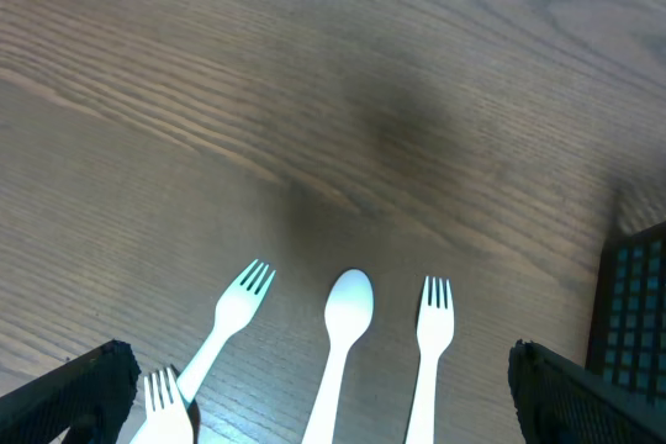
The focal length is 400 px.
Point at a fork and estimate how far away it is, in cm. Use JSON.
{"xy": [165, 417], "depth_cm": 26.2}
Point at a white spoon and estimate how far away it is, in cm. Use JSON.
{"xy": [349, 302], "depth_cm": 28.4}
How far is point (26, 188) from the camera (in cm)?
30.2
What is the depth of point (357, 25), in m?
0.353
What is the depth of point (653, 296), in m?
0.245
